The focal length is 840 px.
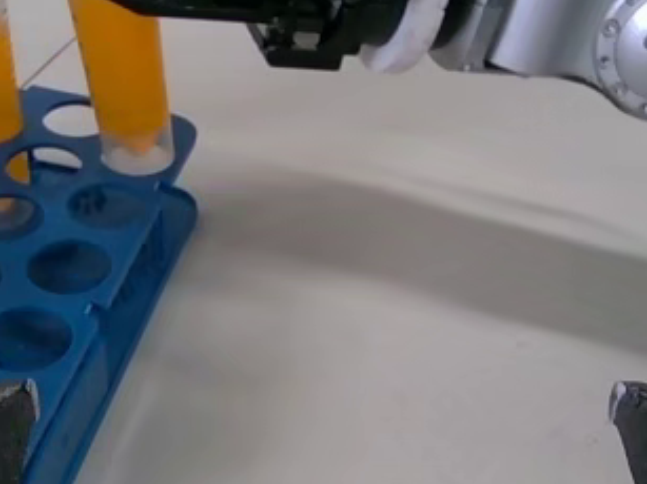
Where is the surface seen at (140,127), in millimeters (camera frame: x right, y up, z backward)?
(-67, 41, -305)

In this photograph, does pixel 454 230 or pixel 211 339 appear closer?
pixel 211 339

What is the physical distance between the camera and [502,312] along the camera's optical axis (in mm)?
351

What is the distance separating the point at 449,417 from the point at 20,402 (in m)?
0.228

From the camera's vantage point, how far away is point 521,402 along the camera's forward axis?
0.312 metres

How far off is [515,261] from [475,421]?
0.099 metres

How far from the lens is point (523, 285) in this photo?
0.367 meters

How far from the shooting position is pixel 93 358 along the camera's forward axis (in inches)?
9.86

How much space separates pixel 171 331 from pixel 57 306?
0.068m

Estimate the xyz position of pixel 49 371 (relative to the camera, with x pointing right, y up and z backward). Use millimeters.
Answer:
(-79, -37, -234)

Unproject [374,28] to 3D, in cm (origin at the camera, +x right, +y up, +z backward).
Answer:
(1.6, 6.9, -28.8)

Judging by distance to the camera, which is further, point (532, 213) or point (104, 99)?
point (532, 213)

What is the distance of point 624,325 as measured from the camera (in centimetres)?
35.6

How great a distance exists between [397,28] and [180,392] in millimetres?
144

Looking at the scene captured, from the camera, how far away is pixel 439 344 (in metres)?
0.330

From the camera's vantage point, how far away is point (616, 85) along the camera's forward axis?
1.008ft

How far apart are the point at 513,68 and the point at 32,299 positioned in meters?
0.183

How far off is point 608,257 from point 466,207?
0.067 meters

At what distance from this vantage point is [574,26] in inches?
11.80

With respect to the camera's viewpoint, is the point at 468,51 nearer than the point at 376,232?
Yes

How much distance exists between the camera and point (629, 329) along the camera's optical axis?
354 mm
